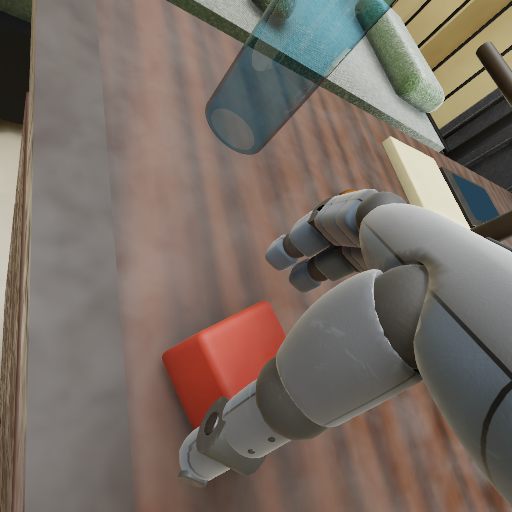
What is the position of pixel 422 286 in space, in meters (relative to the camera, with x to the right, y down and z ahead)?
(0.034, 0.006, 0.066)

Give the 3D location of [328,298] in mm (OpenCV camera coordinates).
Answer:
(17, 10, 78)

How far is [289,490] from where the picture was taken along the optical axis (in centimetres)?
19.3

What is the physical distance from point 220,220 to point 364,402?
197mm

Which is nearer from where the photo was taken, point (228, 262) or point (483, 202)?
point (228, 262)

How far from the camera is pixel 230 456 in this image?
0.317ft

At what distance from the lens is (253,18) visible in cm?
93.0

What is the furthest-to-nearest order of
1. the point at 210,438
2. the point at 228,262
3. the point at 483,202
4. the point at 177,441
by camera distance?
the point at 483,202 → the point at 228,262 → the point at 177,441 → the point at 210,438

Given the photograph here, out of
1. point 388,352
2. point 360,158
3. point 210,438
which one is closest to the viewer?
point 388,352

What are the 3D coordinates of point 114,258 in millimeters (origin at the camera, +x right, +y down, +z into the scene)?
(-81, 1, 185)

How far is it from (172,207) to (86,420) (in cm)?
13.9

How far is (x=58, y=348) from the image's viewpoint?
0.151 metres

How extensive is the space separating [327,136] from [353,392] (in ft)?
1.360

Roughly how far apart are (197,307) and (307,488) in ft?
0.428

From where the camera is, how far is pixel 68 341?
15.5 centimetres

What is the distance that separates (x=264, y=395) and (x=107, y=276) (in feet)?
0.420

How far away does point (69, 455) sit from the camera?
13.7 cm

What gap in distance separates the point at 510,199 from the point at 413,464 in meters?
1.079

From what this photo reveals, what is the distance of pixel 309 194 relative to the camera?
0.345 metres

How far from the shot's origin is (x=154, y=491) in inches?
6.06

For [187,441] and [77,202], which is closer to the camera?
[187,441]

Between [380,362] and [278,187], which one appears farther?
[278,187]

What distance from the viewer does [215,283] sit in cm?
22.5
